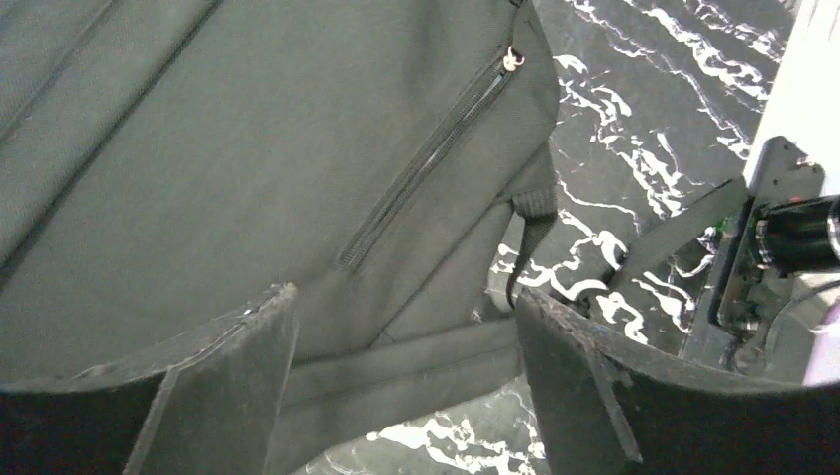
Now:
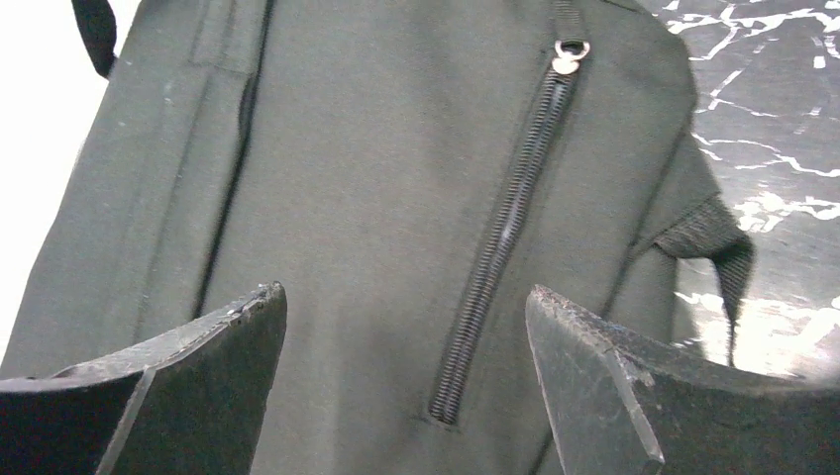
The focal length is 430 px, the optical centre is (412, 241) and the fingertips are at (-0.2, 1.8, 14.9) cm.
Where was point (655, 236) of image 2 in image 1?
[513, 195]
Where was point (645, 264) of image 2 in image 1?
[499, 210]
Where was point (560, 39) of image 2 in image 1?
[512, 45]
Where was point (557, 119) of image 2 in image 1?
[490, 97]
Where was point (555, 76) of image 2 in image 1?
[500, 68]
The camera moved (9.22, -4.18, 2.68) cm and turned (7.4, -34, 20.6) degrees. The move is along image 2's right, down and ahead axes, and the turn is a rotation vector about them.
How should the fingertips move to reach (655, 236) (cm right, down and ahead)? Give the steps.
Same point in image 1: (513, 195)
Lens distortion: small
Without the rotation = (513, 195) rotated by (-7.4, 34, -20.6) degrees = (838, 140)
Disparity in x = 838 - 655 = 183 px
Pixels from centre = 838 - 412 = 426 px
Depth = (focal length × move right - pixels from centre × move ahead) / disparity = (430 × 9.22 - 426 × 2.68) / 183 = (3964.6 - 1141.68) / 183 = 2822.92 / 183 = 15.4 cm
Right of the camera = (x - centre x) × depth / focal length = (655 - 412) × 15.4 / 430 = 8.7 cm
Down from the camera = (y - centre y) × depth / focal length = (236 - 241) × 15.4 / 430 = -0.2 cm
From the fingertips = (right, down, depth) - fingertips = (8.7, -0.2, 15.4) - (-0.2, 1.8, 14.9) = (8.9, -2.0, 0.5) cm
Is that point where the fingertips would close? no
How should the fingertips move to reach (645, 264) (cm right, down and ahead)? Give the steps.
Same point in image 1: (499, 210)
Lens distortion: small
Without the rotation = (499, 210) rotated by (-7.4, 34, -20.6) degrees = (824, 168)
Disparity in x = 824 - 645 = 179 px
Pixels from centre = 824 - 412 = 412 px
Depth = (focal length × move right - pixels from centre × move ahead) / disparity = (430 × 9.22 - 412 × 2.68) / 179 = (3964.6 - 1104.16) / 179 = 2860.44 / 179 = 16.0 cm
Right of the camera = (x - centre x) × depth / focal length = (645 - 412) × 16.0 / 430 = 8.7 cm
Down from the camera = (y - centre y) × depth / focal length = (264 - 241) × 16.0 / 430 = 0.9 cm
From the fingertips = (right, down, depth) - fingertips = (8.7, 0.9, 16.0) - (-0.2, 1.8, 14.9) = (8.9, -0.9, 1.1) cm
Is that point where the fingertips would close? no
